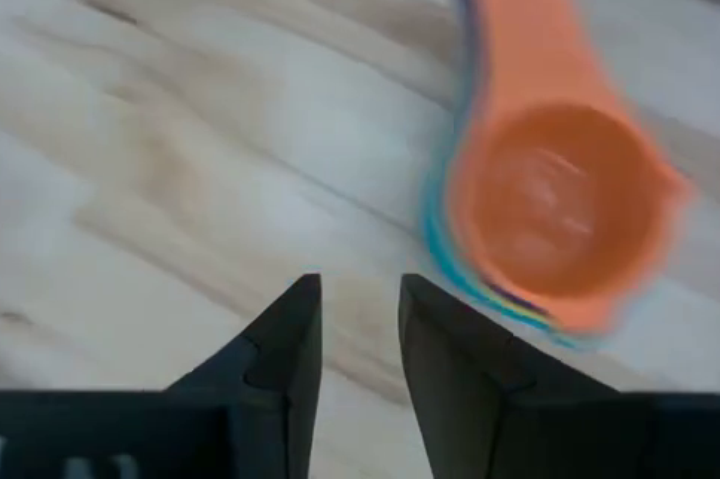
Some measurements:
- How much do the fingers need to go left or right to get in line with the orange cup @ column 567, row 191?
- The off-center distance of the orange cup @ column 567, row 191 from the gripper centerline is 76 mm to the right.
- gripper pushed 30 mm where it points... still short of the orange cup @ column 567, row 191? (Y/N)
- Y
- Need the vertical delta between the gripper's pointing axis and the orange cup @ column 567, row 191 in tool coordinates.
- In end-effector coordinates, the vertical delta from the gripper's pointing axis to the orange cup @ column 567, row 191 is 5 mm up.
